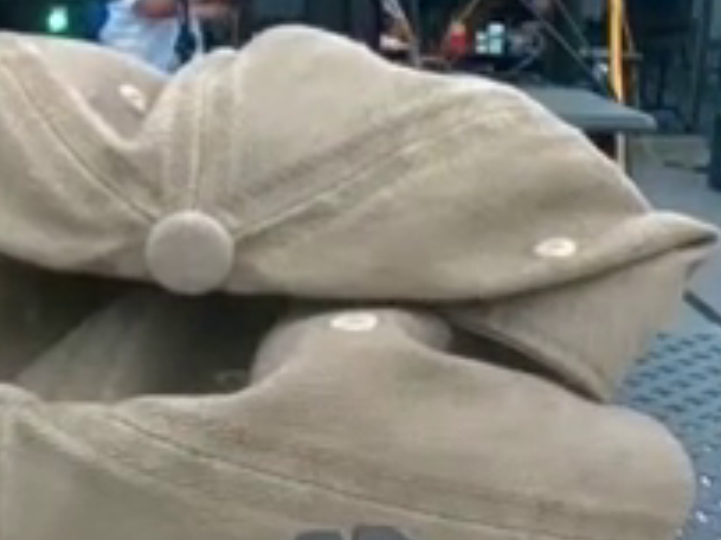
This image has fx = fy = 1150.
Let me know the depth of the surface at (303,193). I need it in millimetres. Around 231 millimetres.
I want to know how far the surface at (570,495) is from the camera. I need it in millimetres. Around 217 millimetres.
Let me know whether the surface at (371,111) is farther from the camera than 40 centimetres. No.
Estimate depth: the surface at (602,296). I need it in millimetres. Around 236 millimetres.
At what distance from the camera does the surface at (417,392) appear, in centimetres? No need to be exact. Around 21 centimetres.
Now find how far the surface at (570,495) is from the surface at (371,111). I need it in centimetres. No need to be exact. Around 9 centimetres.
